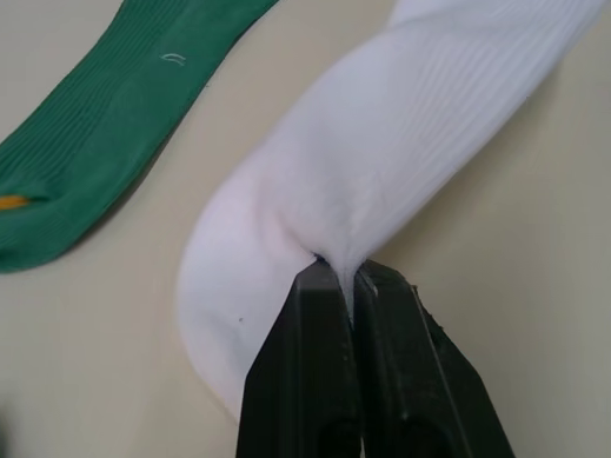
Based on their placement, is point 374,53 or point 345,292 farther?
point 374,53

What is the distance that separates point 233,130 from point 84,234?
68 mm

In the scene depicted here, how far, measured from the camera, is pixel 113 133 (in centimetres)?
19.1

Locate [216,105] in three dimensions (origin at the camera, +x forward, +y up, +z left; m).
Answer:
(0.192, 0.051, 0.037)

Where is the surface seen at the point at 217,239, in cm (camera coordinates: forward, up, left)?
(12.2, -0.3, 2.3)

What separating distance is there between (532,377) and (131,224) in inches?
5.27

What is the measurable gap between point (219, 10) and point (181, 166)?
9.3 centimetres

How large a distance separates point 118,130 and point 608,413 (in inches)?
7.35

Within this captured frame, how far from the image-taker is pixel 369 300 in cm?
7.5

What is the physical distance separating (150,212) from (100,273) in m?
0.027

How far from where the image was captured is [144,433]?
0.122 metres

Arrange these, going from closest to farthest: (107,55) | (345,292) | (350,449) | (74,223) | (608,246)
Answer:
(350,449) → (345,292) → (608,246) → (74,223) → (107,55)

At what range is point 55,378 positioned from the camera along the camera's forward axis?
0.455ft

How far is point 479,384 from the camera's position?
6.4 cm

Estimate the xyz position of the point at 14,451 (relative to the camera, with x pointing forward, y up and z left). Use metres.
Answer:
(0.129, -0.063, 0.082)

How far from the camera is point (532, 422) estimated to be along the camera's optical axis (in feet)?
0.321

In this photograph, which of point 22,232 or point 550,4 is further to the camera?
point 22,232

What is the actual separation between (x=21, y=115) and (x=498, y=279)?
23.3 centimetres

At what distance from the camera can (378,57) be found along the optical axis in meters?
0.122

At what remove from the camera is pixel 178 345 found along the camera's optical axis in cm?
13.4

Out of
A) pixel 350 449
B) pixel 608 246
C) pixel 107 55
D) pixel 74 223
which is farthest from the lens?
pixel 107 55

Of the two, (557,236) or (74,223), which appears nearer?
(557,236)

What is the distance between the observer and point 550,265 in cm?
11.6
